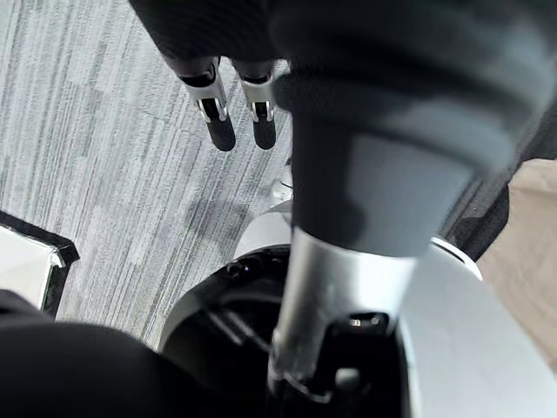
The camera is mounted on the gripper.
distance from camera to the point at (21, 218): 26.8 in
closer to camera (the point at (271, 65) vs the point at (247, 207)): the point at (271, 65)
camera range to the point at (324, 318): 2.5 in
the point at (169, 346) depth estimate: 3.5 in
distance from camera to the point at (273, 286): 3.7 in
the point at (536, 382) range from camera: 3.1 in
